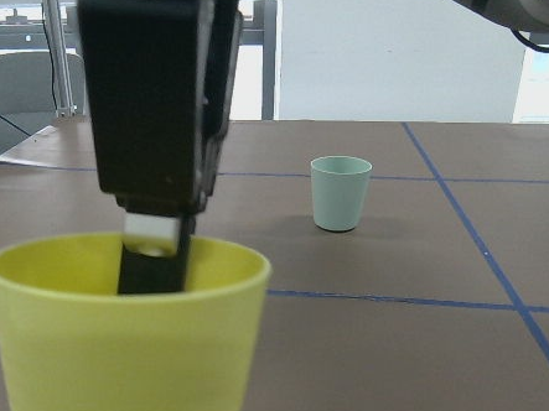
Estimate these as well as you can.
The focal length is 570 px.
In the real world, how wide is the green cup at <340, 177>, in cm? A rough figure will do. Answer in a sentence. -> The green cup at <340, 177> is roughly 7 centimetres across.
